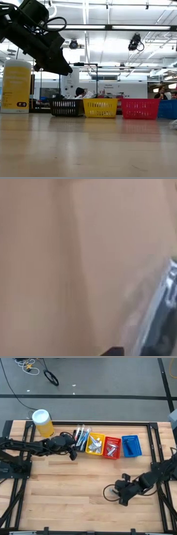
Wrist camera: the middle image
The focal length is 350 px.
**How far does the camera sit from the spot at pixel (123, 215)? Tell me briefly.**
The spot at pixel (123, 215) sits 0.151 meters from the camera.

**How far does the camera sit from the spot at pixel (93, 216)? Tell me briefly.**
The spot at pixel (93, 216) sits 0.155 meters from the camera.

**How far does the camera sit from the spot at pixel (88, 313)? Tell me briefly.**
The spot at pixel (88, 313) sits 0.143 meters from the camera.

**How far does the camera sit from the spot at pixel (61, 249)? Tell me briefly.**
The spot at pixel (61, 249) sits 0.154 meters from the camera.

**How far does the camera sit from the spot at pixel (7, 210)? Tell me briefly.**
The spot at pixel (7, 210) sits 0.166 meters from the camera.

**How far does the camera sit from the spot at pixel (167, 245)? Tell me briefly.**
The spot at pixel (167, 245) sits 0.142 meters from the camera.

